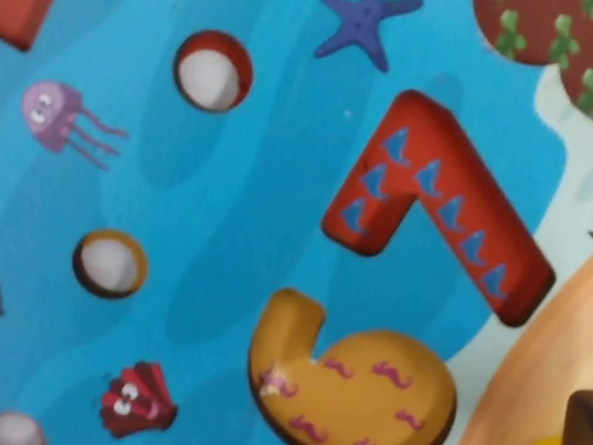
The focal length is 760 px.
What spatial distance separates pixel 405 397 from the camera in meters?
0.132

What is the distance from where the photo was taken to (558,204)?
0.120m

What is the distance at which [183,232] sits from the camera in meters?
0.125

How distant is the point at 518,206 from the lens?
121 mm

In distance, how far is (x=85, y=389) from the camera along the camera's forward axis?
0.433 feet

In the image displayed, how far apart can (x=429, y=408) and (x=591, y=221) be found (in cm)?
4.2

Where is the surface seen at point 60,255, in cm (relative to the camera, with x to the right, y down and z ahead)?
(-3.9, 0.5, 12.7)

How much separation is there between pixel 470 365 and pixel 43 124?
0.080 metres

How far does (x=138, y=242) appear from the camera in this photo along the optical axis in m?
0.126

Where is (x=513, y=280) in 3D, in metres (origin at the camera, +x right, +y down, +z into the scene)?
(0.036, 0.010, 0.124)

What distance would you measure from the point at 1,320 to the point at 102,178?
3.0cm

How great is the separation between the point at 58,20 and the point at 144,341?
2.08 inches

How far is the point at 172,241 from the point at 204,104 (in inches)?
0.90

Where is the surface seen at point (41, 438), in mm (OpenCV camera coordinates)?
(-44, 38, 135)

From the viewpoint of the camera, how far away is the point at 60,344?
131 millimetres

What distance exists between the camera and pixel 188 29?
0.119 meters

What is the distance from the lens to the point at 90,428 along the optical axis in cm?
13.4

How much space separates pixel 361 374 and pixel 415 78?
5.1 centimetres
